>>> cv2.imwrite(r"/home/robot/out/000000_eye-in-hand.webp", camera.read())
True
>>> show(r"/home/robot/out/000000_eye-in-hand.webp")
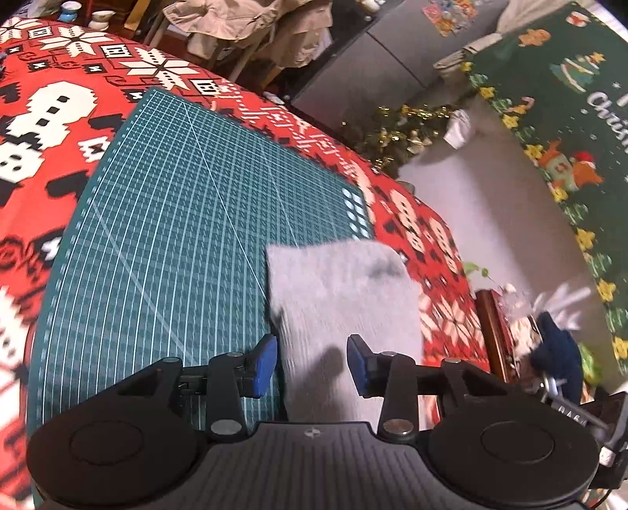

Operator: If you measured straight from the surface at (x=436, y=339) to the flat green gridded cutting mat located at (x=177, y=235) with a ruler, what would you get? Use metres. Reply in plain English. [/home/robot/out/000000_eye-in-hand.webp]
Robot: Just about 0.324 meters.
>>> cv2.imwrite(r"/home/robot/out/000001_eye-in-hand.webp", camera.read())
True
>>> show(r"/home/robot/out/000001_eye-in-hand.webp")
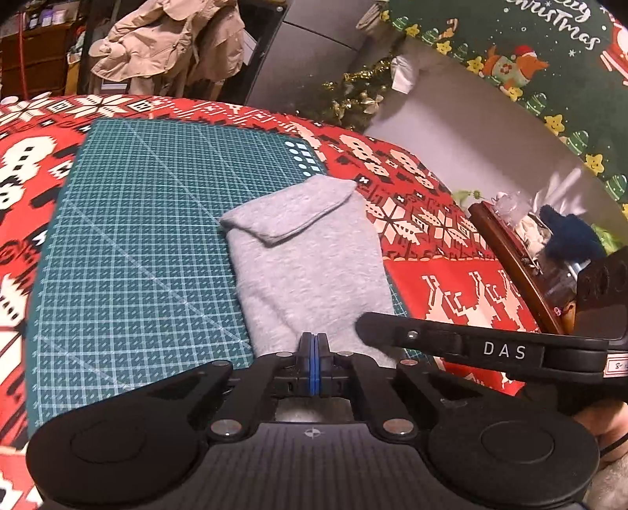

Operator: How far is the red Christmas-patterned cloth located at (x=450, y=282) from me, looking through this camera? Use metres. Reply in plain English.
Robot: Maybe 0.327 meters.
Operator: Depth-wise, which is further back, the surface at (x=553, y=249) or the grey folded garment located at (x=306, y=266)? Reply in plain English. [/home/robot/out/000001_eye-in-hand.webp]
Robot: I'd go with the surface at (x=553, y=249).
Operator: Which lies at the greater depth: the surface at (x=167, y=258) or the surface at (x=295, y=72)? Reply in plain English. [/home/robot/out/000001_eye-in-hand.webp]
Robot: Farther: the surface at (x=295, y=72)
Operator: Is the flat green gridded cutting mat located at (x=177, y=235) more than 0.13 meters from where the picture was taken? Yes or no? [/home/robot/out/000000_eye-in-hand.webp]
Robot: Yes.
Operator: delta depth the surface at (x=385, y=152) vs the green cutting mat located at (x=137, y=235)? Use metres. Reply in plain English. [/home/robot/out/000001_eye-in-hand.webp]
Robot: 0.336 meters, approximately.
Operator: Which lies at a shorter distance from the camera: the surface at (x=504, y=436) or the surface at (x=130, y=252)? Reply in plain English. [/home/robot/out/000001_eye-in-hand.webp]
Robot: The surface at (x=504, y=436) is the nearer one.
